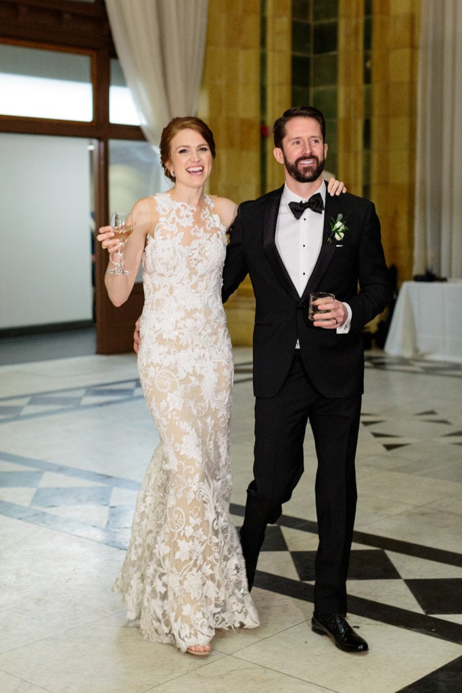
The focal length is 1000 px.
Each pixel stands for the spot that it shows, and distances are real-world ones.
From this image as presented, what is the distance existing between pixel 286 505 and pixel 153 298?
79.3 inches

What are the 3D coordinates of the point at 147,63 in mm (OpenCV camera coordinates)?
(-898, -3023, 10680)

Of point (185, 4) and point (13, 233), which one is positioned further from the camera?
point (13, 233)

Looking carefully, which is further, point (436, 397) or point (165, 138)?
point (436, 397)

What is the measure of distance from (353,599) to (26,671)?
1233mm

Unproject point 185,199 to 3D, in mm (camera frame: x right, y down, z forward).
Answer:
(-149, -480, 3273)

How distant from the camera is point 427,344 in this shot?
1062 cm

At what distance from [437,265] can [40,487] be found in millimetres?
7255

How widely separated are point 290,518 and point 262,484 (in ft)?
5.10

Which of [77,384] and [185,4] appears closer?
[77,384]

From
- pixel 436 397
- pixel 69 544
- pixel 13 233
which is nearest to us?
pixel 69 544

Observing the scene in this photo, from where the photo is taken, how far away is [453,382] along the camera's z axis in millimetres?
8961

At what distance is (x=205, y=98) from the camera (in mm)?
11375

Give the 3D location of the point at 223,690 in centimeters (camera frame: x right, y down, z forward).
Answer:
(-2, 99, 286)

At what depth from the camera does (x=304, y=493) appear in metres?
5.21

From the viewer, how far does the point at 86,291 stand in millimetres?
14734

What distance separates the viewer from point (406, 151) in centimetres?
1161

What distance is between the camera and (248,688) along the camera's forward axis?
287 centimetres

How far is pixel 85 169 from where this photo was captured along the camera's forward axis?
1459 cm

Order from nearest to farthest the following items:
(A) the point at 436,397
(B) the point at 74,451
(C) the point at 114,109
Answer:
(B) the point at 74,451 < (A) the point at 436,397 < (C) the point at 114,109

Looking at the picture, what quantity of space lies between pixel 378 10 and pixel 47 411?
6549 mm

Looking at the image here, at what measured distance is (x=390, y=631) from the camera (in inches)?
131

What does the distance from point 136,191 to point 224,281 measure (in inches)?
320
